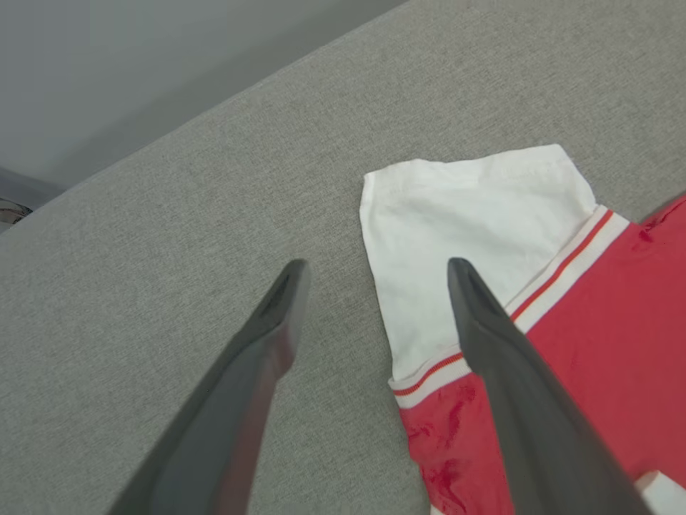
distance from camera to the surface at 155,167 = 242 mm
the surface at 34,131 depth from viewpoint = 422 mm
camera-to-surface at 274,229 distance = 217 mm
nearer the camera, the surface at 46,398 or the surface at 584,333 = the surface at 584,333
estimated depth of the surface at 654,194 = 195 mm
